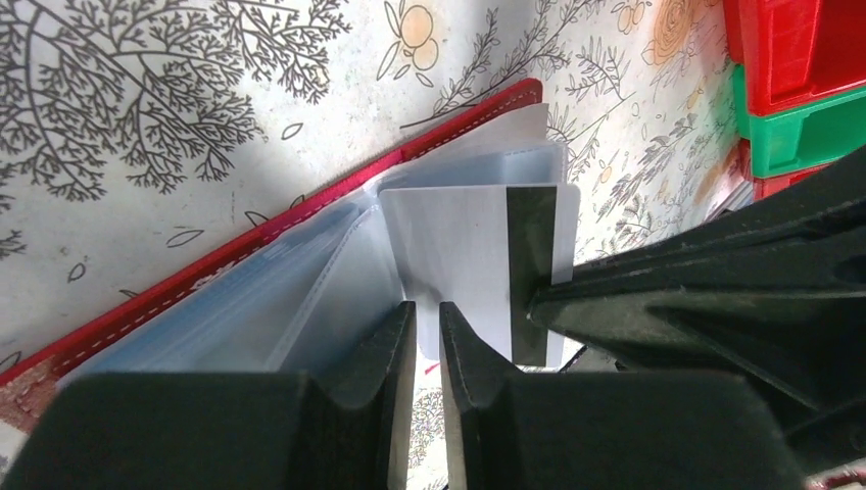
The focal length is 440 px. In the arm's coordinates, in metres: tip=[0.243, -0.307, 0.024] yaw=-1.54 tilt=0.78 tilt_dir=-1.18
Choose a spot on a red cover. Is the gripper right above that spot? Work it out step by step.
Red cover: at (28, 380)
Spot straight below the gripper: (428, 304)
Offset right in the picture: about -0.095 m
Offset up in the picture: about 0.032 m (measured in the arm's xy plane; from this camera angle, the point appears below the landing spot)
Picture right, in the arm's axes = (cos(yaw), sin(yaw)) = (cos(-1.54), sin(-1.54)) = (0.031, -1.000)
Picture up, in the arm's axes = (-sin(yaw), cos(yaw)) = (1.000, 0.031)
Move = offset right * picture right + offset up * picture up = -0.095 * (0.031, -1.000) + 0.032 * (1.000, 0.031) = (0.029, 0.096) m
Goal = tip + move = (0.243, -0.307) + (0.029, 0.096) = (0.272, -0.211) m
Distance to move = sqrt(0.029^2 + 0.096^2) = 0.100 m
Lined up (within 0.02 m)? 0.100 >= 0.02, so no
